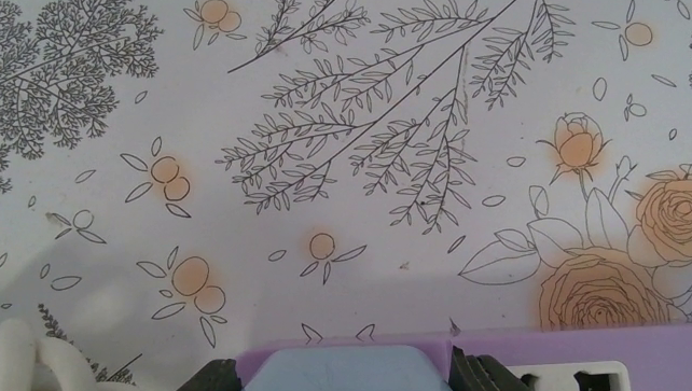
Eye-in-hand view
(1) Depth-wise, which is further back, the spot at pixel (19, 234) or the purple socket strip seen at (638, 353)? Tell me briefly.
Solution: The spot at pixel (19, 234) is farther.
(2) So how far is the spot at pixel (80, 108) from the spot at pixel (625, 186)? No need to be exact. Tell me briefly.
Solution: Straight line: 19cm.
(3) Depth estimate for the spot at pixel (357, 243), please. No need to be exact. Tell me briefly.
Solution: Approximately 15cm.
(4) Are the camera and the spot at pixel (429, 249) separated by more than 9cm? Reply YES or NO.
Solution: YES
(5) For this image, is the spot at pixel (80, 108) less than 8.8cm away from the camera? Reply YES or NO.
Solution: NO
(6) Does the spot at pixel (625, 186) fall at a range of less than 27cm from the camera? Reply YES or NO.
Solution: YES
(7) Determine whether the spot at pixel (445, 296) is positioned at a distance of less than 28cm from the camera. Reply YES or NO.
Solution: YES
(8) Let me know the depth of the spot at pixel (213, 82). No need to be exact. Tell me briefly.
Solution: Depth: 16cm.
